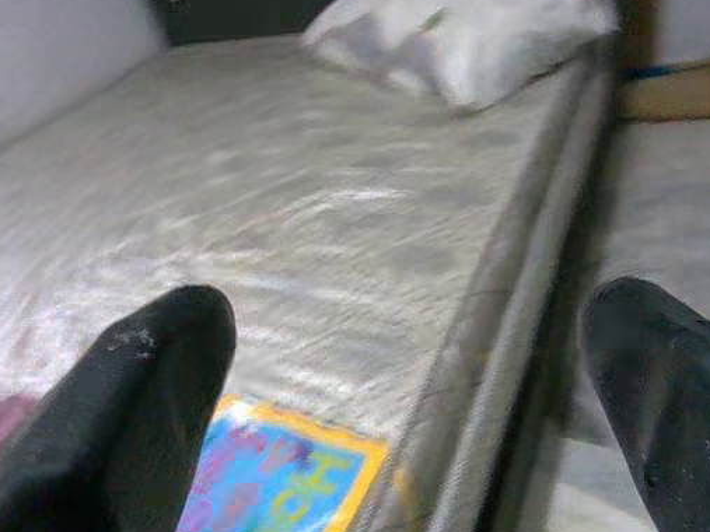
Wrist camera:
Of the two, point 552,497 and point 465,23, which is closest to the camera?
point 552,497
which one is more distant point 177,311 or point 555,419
point 555,419
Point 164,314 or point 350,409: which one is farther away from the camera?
point 350,409
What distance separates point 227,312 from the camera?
around 0.100 m
